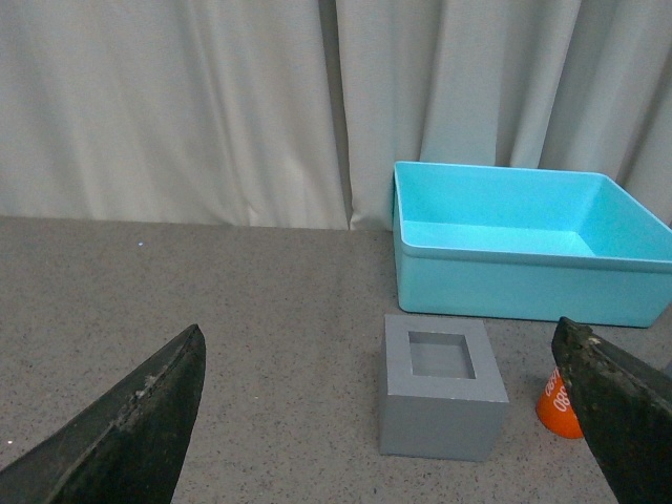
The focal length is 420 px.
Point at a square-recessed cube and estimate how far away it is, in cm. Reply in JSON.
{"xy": [444, 399], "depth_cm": 31.2}
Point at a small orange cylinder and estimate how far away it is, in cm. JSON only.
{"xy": [553, 394], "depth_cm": 36.8}
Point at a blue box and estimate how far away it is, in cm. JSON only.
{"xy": [496, 242], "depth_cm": 64.1}
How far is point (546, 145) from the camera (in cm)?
62.9
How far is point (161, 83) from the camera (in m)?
0.56
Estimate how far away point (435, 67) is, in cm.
53.9
